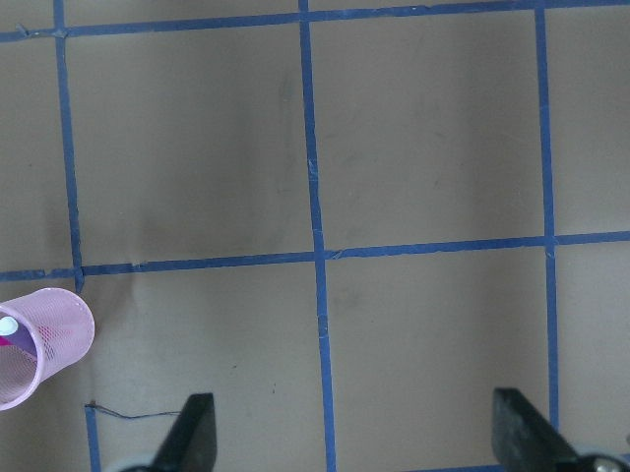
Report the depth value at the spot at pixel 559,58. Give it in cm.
Around 46.0cm.
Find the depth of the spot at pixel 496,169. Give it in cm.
Maybe 46.6cm.
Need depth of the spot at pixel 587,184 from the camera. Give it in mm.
Close to 468mm.
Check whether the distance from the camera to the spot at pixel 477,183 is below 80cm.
Yes.
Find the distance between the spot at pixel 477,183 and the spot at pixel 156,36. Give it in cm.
Just about 35.5cm.
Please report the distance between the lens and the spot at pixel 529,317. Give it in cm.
About 47.5cm from the camera.
